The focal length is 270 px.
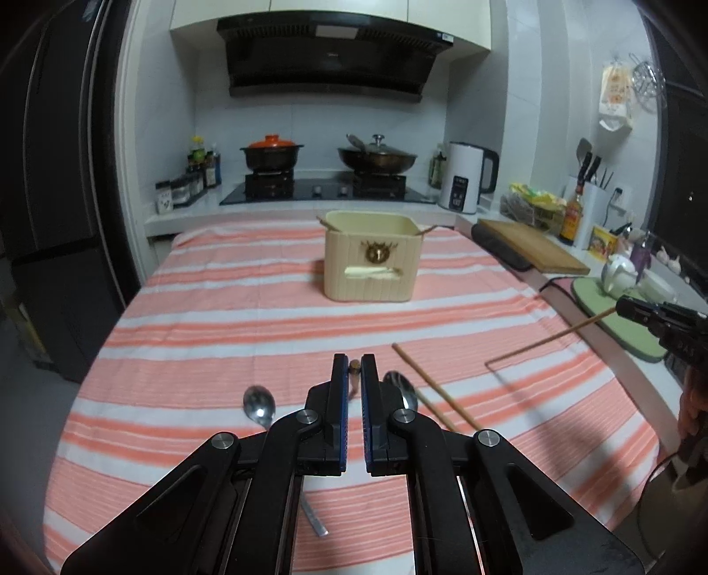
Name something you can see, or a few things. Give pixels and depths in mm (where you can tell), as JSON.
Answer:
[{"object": "orange-lidded pot", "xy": [271, 152], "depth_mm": 855}, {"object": "wok", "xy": [377, 157], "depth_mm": 875}, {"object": "wooden chopstick", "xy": [354, 366]}, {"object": "striped cloth", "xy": [221, 336], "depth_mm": 370}, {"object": "cream utensil box", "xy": [372, 261], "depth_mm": 430}]

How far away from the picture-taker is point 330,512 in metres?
0.185

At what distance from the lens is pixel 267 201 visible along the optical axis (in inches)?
32.38

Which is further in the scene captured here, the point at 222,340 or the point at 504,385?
the point at 222,340

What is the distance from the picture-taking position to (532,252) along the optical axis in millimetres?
544

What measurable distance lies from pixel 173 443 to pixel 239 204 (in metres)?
0.749

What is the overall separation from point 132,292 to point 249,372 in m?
0.722

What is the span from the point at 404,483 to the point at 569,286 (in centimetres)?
51.1

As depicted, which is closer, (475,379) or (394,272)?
(475,379)

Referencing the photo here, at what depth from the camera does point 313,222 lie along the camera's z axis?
743 millimetres

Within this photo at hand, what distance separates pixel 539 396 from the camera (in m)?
0.297

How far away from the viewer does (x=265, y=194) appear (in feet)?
2.921

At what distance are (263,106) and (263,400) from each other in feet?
4.181

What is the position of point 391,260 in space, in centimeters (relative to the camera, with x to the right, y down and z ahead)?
(6.5, -5.2, 43.5)

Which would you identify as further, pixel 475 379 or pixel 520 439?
pixel 475 379

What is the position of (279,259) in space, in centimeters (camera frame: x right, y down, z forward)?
(-15.8, -7.3, 58.3)

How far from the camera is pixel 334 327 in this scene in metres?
0.407

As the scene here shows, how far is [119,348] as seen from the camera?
0.311m
